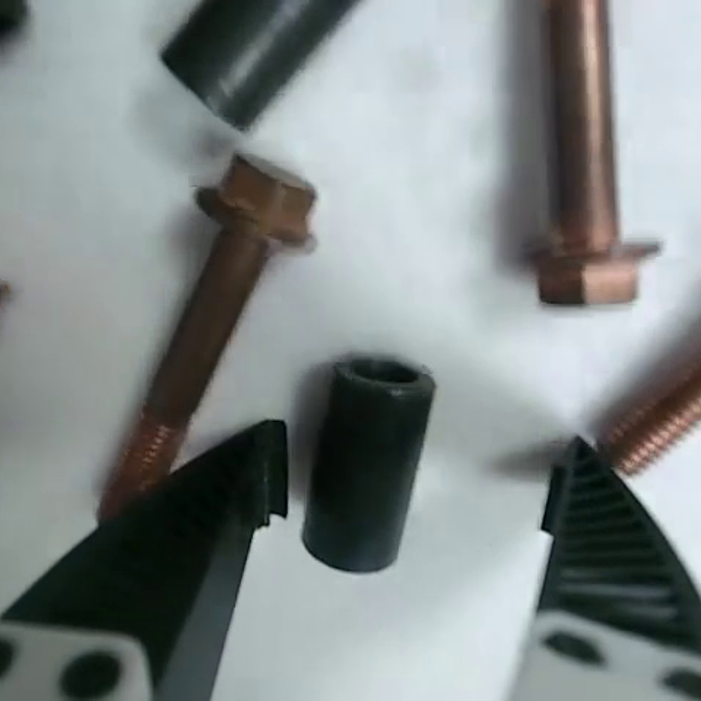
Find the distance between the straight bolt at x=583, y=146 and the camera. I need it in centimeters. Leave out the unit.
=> 9.7
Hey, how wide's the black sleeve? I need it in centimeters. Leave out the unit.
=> 1.8
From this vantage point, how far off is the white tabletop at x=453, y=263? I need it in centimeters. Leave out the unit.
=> 11.1
